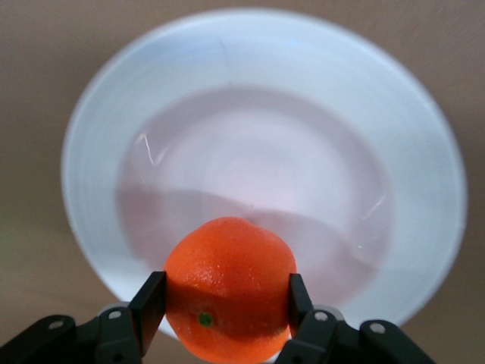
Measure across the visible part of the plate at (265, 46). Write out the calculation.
Actual span: about 22.5 cm
Edges: (65, 140), (465, 185)
Span in pixels = sqrt((465 - 65)^2 + (185 - 140)^2) = 403 px
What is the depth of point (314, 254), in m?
0.187
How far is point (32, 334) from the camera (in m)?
0.100
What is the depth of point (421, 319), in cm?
20.1
